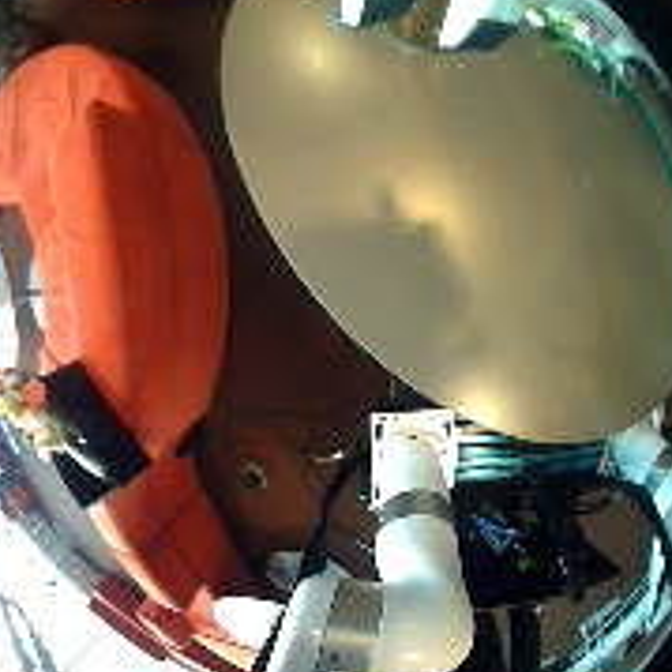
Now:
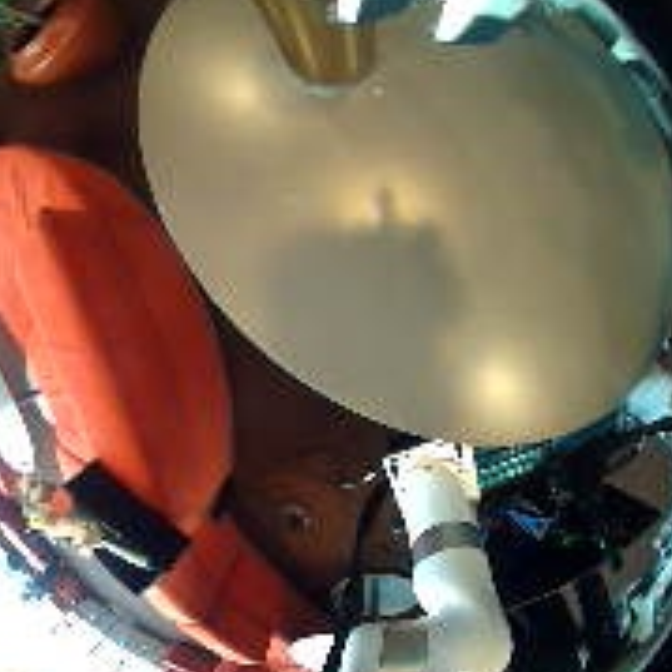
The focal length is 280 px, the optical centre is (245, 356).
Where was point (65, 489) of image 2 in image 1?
[41, 382]
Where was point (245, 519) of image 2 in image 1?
[206, 466]
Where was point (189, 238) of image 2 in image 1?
[244, 140]
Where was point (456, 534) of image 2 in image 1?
[430, 504]
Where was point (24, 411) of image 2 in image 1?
[19, 309]
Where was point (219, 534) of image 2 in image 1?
[178, 473]
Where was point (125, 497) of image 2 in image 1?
[99, 405]
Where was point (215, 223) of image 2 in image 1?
[275, 132]
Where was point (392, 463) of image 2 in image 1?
[379, 422]
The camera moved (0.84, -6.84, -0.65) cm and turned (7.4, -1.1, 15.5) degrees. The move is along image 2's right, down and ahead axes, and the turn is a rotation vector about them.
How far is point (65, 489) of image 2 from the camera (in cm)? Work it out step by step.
In image 1: (41, 382)
Lens distortion: too large to triangulate
Depth ≈ 64.2 cm
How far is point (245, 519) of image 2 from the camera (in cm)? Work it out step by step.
In image 1: (206, 466)
Lens distortion: too large to triangulate
Depth ≈ 147.3 cm
